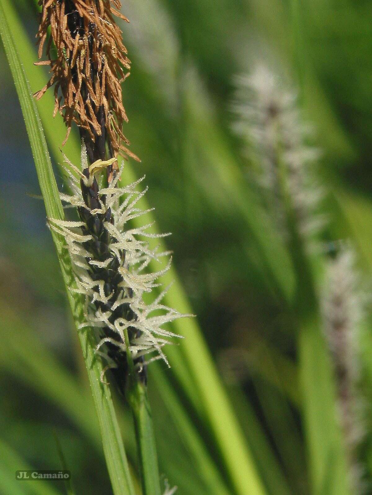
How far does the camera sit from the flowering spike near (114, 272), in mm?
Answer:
About 63 millimeters.
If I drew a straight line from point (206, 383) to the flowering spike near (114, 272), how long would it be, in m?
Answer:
About 0.035 meters.
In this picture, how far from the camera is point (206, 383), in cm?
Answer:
About 9.3 centimeters.
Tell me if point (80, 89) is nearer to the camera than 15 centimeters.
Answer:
Yep.
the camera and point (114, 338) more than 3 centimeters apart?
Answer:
Yep.
